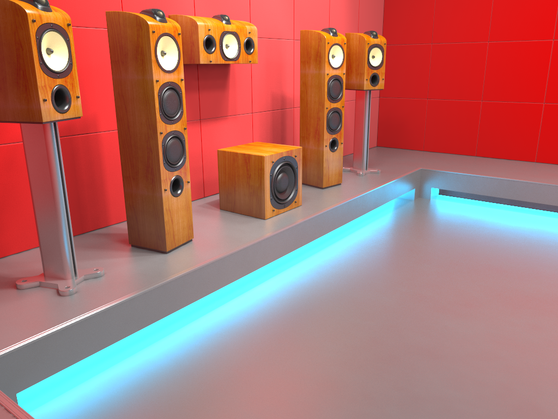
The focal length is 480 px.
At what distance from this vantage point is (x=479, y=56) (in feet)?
13.9

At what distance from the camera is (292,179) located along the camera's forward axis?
2833 mm

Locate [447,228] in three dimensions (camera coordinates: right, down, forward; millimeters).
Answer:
(1142, 131, 3282)

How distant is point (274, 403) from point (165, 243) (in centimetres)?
92

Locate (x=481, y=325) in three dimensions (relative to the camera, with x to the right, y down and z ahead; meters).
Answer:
(0.87, 0.50, 2.07)

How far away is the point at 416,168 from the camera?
3947 millimetres

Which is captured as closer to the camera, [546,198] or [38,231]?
[38,231]

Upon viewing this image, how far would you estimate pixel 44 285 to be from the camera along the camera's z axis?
1.88 meters

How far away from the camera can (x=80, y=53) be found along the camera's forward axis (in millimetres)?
2309

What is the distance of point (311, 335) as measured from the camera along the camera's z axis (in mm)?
2003

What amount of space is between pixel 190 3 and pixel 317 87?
0.94 meters

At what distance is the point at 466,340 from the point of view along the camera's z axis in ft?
6.42

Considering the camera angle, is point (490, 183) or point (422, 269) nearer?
point (422, 269)

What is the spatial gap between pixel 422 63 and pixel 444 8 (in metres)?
0.50

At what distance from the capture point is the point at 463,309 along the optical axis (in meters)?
2.21

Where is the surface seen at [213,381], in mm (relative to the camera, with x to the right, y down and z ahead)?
(-233, 610, 1715)

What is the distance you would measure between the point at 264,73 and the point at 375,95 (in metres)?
1.78

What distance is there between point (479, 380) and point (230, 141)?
2.13 meters

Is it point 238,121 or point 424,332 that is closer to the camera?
point 424,332

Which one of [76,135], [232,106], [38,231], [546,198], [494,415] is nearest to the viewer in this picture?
[494,415]

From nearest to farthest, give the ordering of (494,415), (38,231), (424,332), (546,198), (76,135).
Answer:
(494,415) < (38,231) < (424,332) < (76,135) < (546,198)

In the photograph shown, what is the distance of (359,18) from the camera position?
4.33 meters

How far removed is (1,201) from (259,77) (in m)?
1.88
